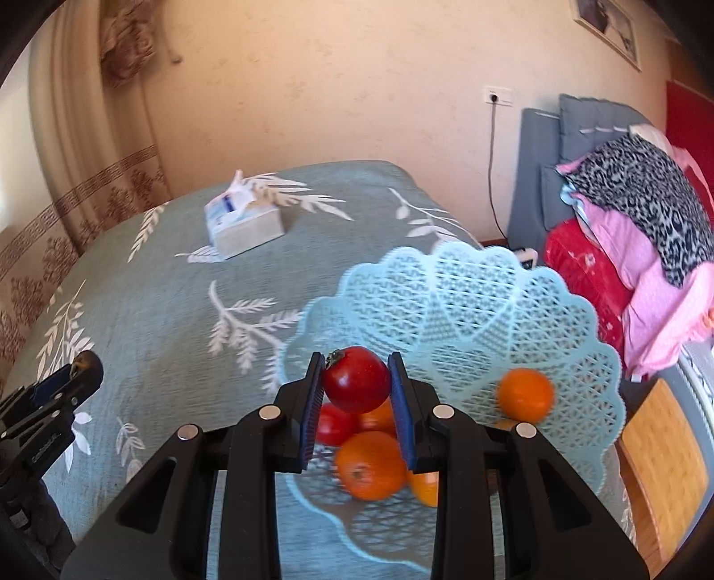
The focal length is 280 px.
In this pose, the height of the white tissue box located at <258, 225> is 4.4 centimeters.
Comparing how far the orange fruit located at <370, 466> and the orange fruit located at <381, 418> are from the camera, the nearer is the orange fruit located at <370, 466>.
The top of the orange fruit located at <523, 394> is 4.6 centimeters above the table.
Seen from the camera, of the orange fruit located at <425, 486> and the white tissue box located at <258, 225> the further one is the white tissue box.
